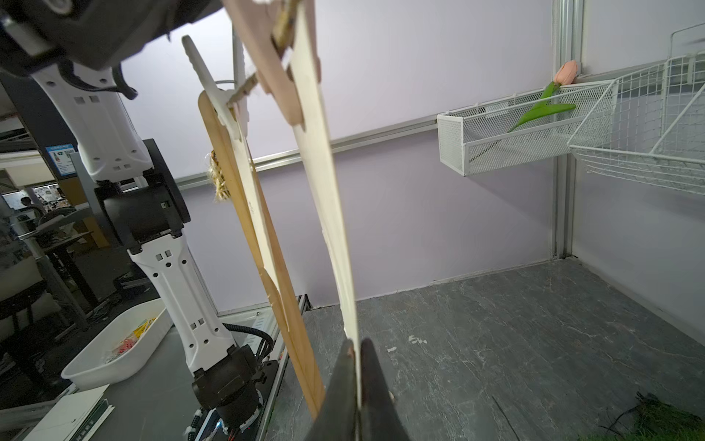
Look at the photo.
What distance separates the spot at 290,167 from the camera? I need it in cm. A rough figure will do. Return JSON. Answer: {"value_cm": 63}
i need the depth for the spot at 272,293
I need it in cm. A rough figure will do. Return JSON. Answer: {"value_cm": 27}
Of the spot at 622,87 and the spot at 538,42, which lies nearer to the camera? Return JSON. Answer: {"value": "spot at 622,87"}
Distance of the spot at 119,122 from the lens? I need it in cm. A rough figure will do. Return JSON. Answer: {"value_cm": 28}
